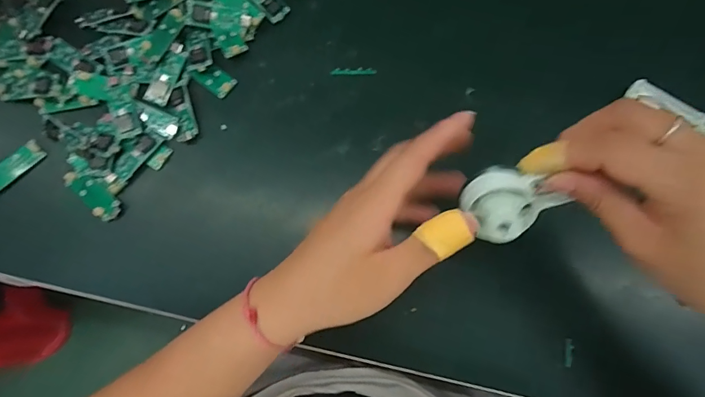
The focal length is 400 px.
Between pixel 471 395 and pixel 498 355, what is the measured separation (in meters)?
0.051

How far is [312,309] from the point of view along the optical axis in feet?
0.700

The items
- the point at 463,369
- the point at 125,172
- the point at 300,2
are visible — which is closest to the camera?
the point at 125,172

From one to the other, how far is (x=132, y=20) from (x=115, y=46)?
29 millimetres

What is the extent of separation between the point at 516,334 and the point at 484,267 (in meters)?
0.075

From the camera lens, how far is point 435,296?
17.83 inches

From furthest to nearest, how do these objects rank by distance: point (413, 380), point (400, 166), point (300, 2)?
1. point (413, 380)
2. point (300, 2)
3. point (400, 166)

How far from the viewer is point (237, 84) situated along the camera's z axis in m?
0.331

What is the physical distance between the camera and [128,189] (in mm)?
317

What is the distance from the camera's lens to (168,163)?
12.65 inches

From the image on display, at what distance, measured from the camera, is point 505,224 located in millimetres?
215

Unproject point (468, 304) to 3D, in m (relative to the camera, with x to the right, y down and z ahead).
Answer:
(0.128, 0.117, 0.442)

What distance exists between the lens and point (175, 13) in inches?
12.89

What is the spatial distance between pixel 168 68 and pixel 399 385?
342 mm

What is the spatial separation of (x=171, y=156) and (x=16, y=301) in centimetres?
82.5

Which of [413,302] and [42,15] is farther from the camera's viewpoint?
[413,302]

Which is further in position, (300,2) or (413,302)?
(413,302)

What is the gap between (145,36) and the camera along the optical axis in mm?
324

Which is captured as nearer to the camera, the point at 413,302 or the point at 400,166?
the point at 400,166

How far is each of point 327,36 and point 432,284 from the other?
0.940 ft

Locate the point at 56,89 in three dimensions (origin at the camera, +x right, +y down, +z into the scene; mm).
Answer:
(-238, -88, 322)

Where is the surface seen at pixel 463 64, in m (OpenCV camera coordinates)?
(0.106, -0.128, 0.380)

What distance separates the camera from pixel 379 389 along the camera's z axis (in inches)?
14.27
